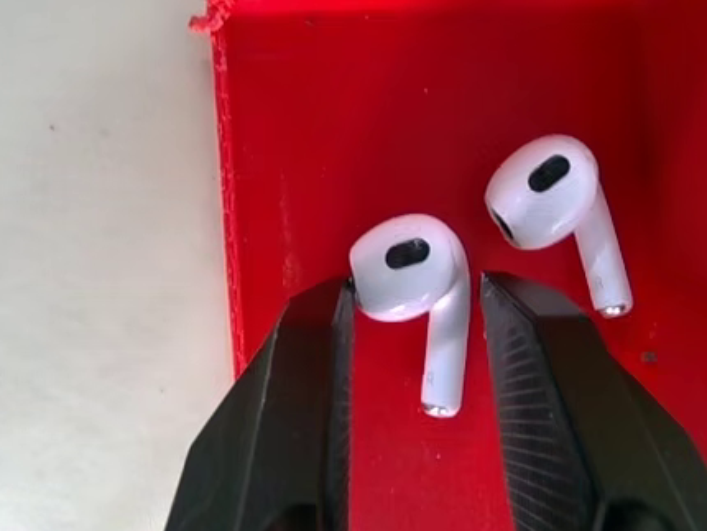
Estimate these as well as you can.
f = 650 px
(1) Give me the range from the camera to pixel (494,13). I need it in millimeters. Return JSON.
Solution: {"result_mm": 111}
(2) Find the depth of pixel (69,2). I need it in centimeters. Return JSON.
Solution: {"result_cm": 11}
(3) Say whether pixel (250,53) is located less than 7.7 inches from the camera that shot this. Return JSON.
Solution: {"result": true}
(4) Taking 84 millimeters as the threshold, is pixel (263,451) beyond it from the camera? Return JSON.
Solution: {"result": false}
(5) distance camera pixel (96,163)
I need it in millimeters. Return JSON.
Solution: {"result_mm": 110}
